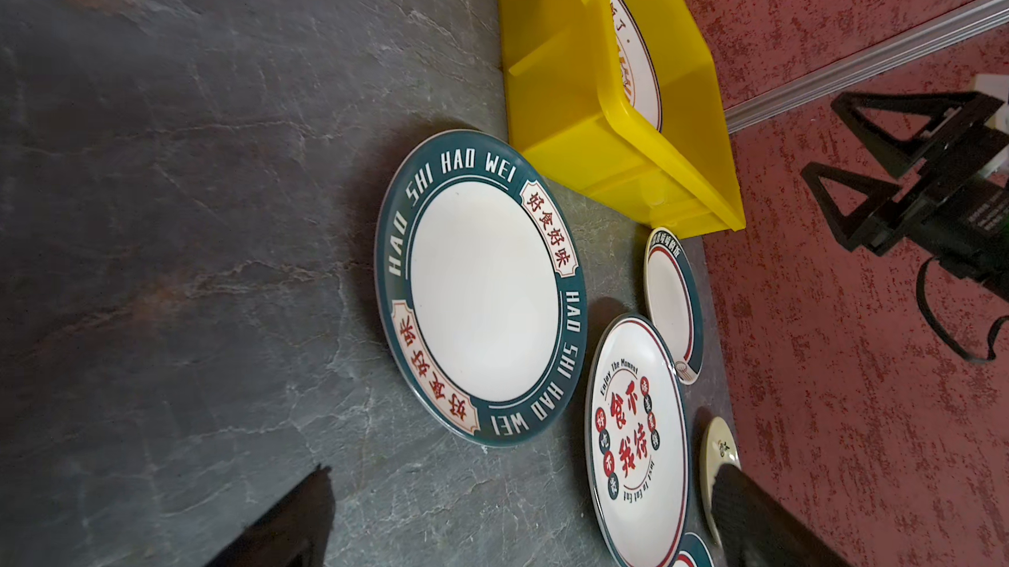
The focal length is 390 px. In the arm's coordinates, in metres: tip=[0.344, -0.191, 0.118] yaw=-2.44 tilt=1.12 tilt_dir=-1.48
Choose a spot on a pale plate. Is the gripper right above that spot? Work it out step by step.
Pale plate: at (479, 276)
Spot straight below the gripper: (324, 461)
Error right in the picture ~ 0.075 m
Error up in the picture ~ 0.095 m
Picture right, in the arm's axes = (cos(yaw), sin(yaw)) = (cos(-2.44), sin(-2.44)) = (-0.764, -0.645)
Picture up, in the arm's axes = (-sin(yaw), cos(yaw)) = (0.645, -0.764)
Move = error right * picture right + error up * picture up = 0.075 * (-0.764, -0.645) + 0.095 * (0.645, -0.764) = (0.004, -0.121) m
Goal = tip + move = (0.344, -0.191) + (0.004, -0.121) = (0.348, -0.312) m
Length of the move = sqrt(0.004**2 + (-0.121)**2) = 0.121 m
Lined up (within 0.02 m)? 0.121 >= 0.02, so no
